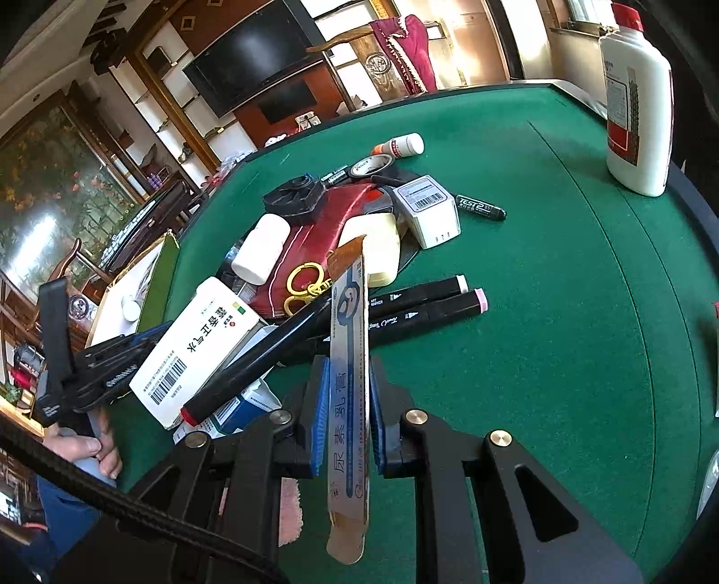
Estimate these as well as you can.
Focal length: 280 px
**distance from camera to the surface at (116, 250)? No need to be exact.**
Looks like 128 centimetres.

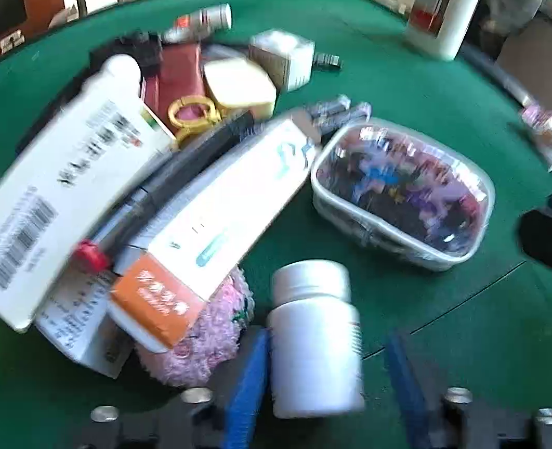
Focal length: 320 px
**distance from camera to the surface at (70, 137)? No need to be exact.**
Looks like 11 centimetres.

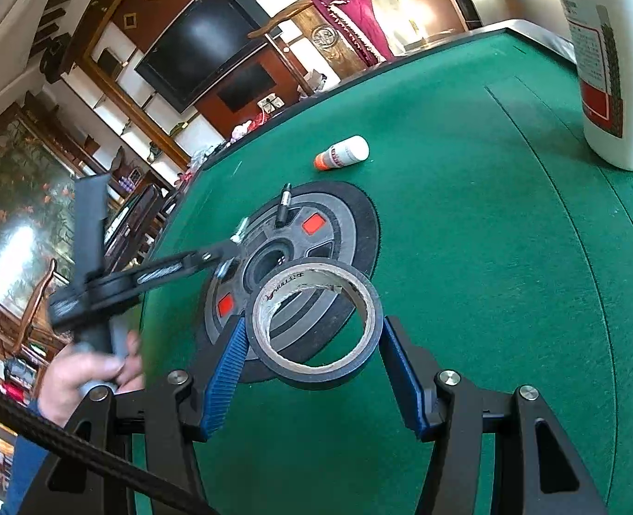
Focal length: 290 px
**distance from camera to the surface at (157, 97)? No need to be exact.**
Looks like 209 centimetres.

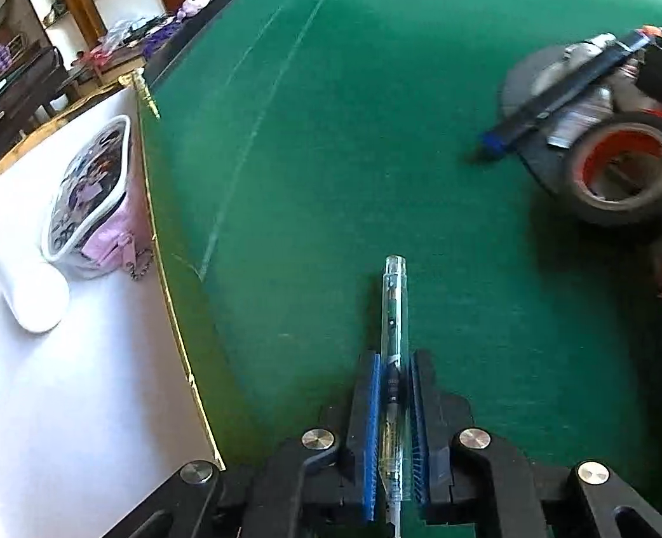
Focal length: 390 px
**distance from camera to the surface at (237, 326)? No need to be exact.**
Looks like 16 centimetres.

